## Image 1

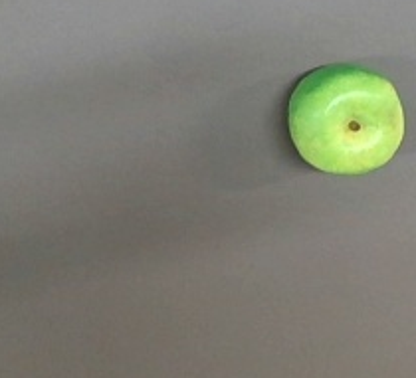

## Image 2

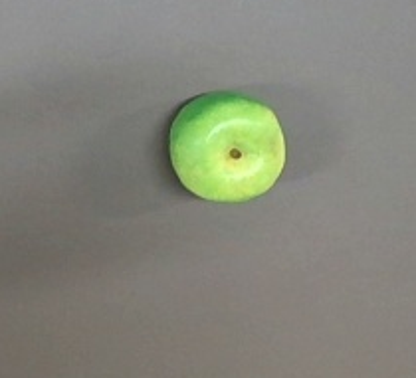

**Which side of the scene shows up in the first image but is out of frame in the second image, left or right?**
Left

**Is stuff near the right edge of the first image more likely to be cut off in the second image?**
No

